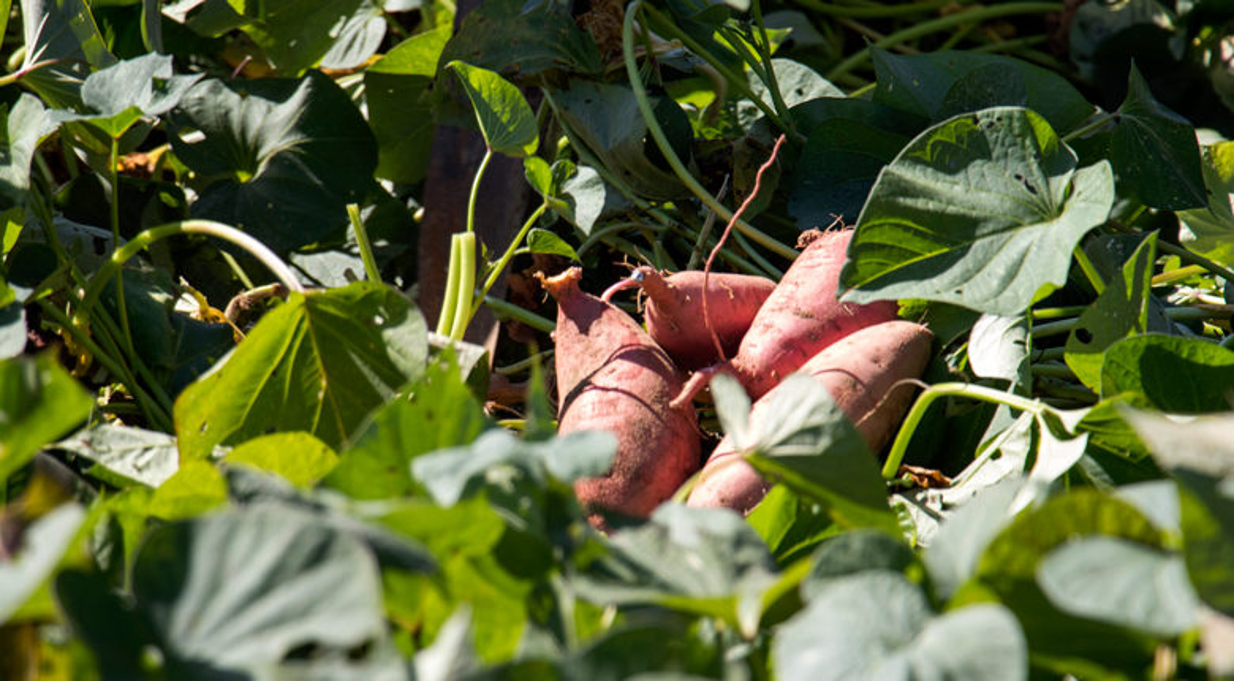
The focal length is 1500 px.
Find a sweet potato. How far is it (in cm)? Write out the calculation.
Position in the image: (851, 390)
Edges: (690, 504), (927, 333)
Apparent size = √((927 − 690)² + (504 − 333)²) = 292 px
Physical size ≈ 14.2 cm
Depth = focal length × physical size ÷ apparent size = 1500 × 14.2 ÷ 292 = 72.9 cm
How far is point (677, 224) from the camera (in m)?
0.892
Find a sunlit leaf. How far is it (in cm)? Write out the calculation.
Position in the image: (499, 111)
Edges: (456, 60), (530, 154)
Apparent size = √((530 − 456)² + (154 − 60)²) = 120 px
Physical size ≈ 6.0 cm
Depth = focal length × physical size ÷ apparent size = 1500 × 6.0 ÷ 120 = 75.0 cm
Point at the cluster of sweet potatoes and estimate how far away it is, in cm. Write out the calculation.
Position in the image: (711, 344)
Edges: (559, 407), (919, 325)
Apparent size = √((919 − 559)² + (407 − 325)²) = 369 px
Physical size ≈ 18.7 cm
Depth = focal length × physical size ÷ apparent size = 1500 × 18.7 ÷ 369 = 76.0 cm
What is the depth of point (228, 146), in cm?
91.7
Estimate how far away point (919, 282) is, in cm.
67.8
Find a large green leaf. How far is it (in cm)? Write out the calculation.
Position in the image: (976, 216)
Edges: (840, 276), (1106, 165)
Apparent size = √((1106 − 840)² + (276 − 165)²) = 288 px
Physical size ≈ 13.2 cm
Depth = focal length × physical size ÷ apparent size = 1500 × 13.2 ÷ 288 = 68.8 cm
